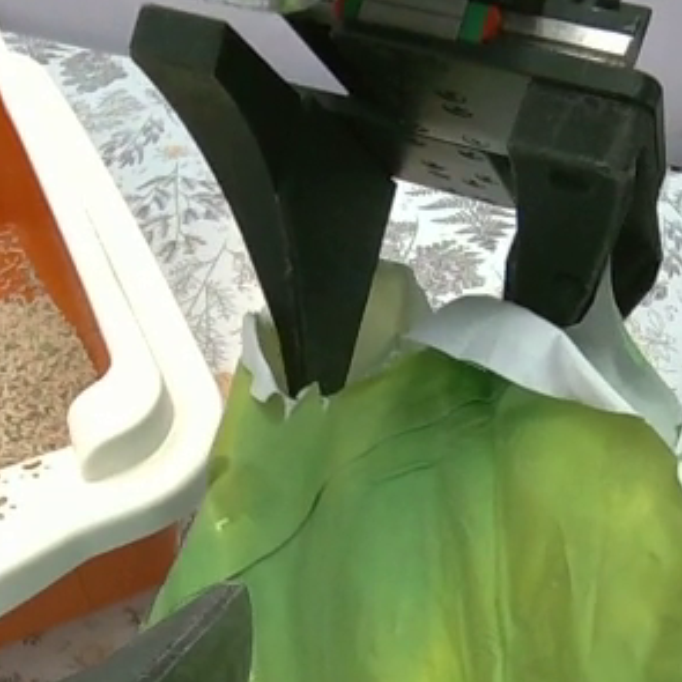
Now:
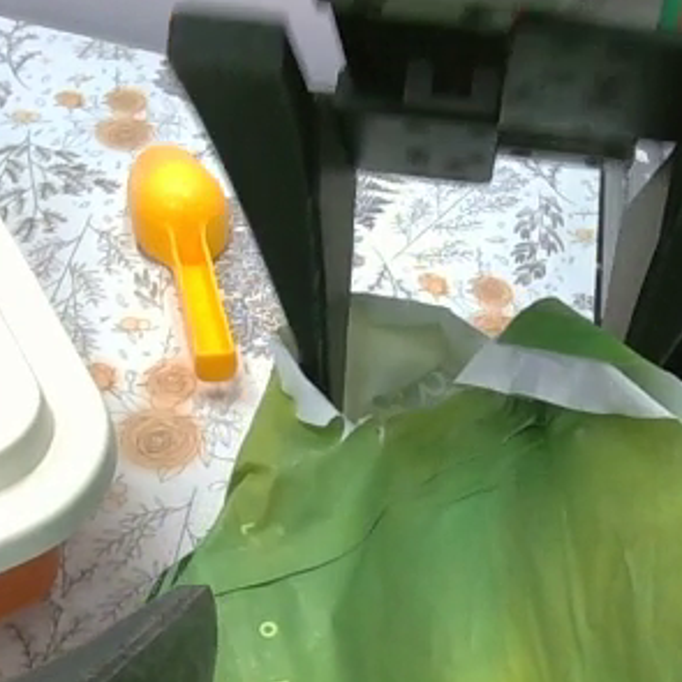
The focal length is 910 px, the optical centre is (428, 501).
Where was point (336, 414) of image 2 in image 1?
moved
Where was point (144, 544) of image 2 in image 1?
hidden
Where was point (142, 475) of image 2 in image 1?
hidden
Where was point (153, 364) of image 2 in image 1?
hidden
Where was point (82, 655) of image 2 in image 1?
on the gripper
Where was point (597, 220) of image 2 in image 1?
out of view
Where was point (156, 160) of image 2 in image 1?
hidden
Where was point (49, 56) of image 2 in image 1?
hidden
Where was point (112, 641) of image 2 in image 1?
on the gripper
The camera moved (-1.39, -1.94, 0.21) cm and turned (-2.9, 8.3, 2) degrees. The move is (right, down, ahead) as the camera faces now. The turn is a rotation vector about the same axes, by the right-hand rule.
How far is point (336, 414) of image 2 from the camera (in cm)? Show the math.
Same point in image 1: it moved, so can't triangulate
Depth ≈ 21.4 cm
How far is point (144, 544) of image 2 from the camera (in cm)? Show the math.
Same point in image 1: hidden, so can't triangulate
Depth ≈ 44.6 cm
